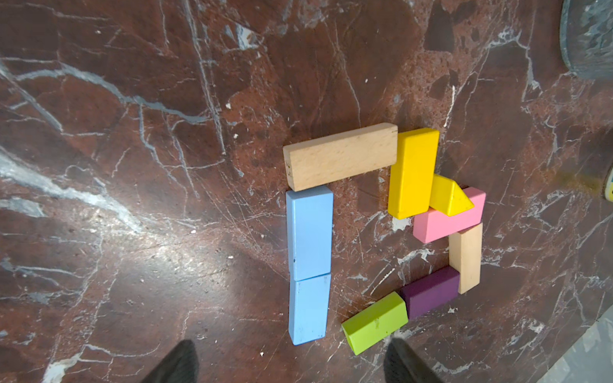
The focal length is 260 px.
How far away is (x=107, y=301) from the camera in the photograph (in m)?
0.15

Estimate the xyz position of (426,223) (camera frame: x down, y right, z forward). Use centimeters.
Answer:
(2.6, 9.8, 22.0)

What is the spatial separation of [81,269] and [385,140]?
0.20 metres

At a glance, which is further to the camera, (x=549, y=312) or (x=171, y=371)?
(x=549, y=312)

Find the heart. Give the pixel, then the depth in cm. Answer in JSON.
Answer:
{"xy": [340, 155], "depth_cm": 16.7}

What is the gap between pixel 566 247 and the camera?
1.174 ft

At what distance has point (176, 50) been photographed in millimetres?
129

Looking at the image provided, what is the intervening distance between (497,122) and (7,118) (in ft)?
1.04

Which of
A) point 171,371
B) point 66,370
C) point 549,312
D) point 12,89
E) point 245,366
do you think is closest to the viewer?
point 171,371

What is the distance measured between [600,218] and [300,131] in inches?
17.41

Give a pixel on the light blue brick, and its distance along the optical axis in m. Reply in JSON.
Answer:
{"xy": [307, 308], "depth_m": 0.200}

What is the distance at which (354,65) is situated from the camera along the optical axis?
0.17 metres

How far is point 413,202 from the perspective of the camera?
20.5 cm

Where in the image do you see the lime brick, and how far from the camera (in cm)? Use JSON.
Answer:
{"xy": [373, 321], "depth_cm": 23.8}

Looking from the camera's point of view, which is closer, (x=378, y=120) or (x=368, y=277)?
(x=378, y=120)

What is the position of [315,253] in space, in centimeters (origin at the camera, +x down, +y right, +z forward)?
(4.2, 0.6, 18.4)

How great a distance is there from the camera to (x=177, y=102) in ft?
0.45

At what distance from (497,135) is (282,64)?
0.20 metres

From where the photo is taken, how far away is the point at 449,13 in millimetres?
180

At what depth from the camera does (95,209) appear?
0.445ft
